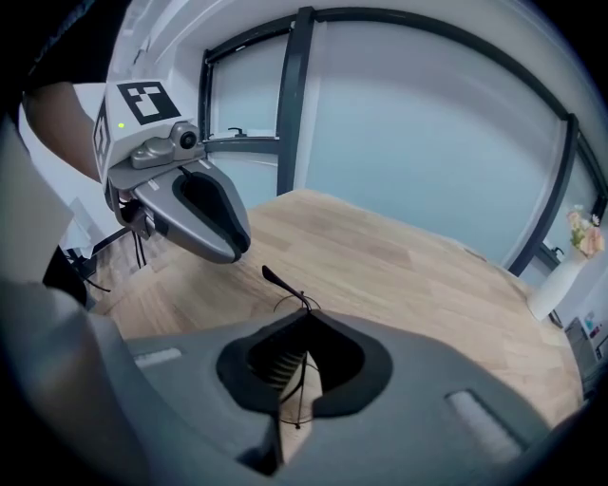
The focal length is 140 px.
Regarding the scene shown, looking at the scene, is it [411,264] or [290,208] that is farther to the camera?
[290,208]

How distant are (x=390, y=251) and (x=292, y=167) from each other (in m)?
0.800

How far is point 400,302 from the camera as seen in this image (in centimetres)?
17.0

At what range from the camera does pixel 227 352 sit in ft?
0.139

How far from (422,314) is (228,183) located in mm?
306

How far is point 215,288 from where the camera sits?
156 mm

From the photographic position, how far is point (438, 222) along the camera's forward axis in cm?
66.8

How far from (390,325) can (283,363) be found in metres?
0.140

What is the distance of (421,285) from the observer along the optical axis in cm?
19.9

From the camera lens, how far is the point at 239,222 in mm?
135

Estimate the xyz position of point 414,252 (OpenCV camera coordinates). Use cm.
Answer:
(24.8, 3.0, 28.1)

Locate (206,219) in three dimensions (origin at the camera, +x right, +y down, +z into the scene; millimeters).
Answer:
(-84, -16, 107)

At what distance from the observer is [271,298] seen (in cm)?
15.9

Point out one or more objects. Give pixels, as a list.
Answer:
- glasses [295, 306]

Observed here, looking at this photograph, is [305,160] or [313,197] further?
[305,160]

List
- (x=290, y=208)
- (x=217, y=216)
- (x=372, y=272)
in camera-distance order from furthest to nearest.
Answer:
(x=290, y=208)
(x=372, y=272)
(x=217, y=216)

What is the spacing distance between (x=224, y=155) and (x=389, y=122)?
1.258 m

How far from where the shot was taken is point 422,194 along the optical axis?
650 mm
